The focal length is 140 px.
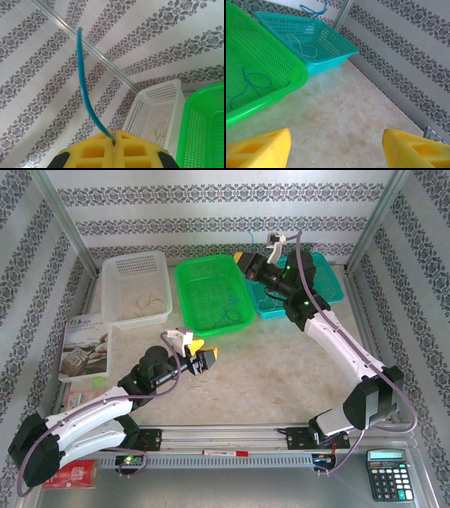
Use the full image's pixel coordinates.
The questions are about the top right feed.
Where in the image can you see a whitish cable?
(305, 47)

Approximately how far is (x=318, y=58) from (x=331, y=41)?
0.409ft

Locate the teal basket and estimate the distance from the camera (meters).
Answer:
[338, 36], 0.646 meters

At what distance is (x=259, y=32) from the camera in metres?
0.369

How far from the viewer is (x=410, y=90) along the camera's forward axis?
660mm

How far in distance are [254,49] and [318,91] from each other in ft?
0.737

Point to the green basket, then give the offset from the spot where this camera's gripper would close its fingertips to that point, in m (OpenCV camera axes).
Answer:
(301, 70), offset (-0.084, -0.070, 0.238)

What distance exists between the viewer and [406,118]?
0.600 metres

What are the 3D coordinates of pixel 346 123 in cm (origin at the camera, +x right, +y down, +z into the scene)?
(3.1, 11.2, 40.8)

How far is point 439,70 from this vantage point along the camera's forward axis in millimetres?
575

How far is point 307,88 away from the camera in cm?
43.6

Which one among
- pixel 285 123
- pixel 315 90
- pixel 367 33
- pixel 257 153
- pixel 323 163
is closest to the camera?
pixel 257 153

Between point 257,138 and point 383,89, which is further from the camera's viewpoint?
point 383,89

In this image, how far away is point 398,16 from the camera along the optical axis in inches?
25.01

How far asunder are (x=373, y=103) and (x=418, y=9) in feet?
1.477

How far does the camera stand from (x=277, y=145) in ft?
0.249

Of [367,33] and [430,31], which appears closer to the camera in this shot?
[430,31]

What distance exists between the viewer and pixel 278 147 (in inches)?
3.01

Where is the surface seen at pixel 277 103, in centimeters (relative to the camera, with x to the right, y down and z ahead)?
(-14.4, 4.7, 34.1)

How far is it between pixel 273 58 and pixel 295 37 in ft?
0.790
